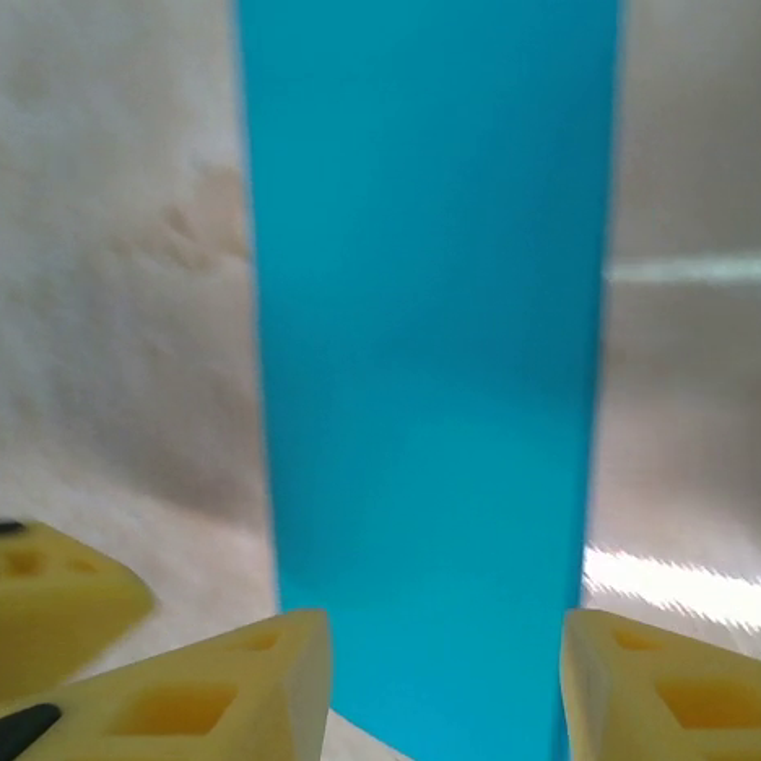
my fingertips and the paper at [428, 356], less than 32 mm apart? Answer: no
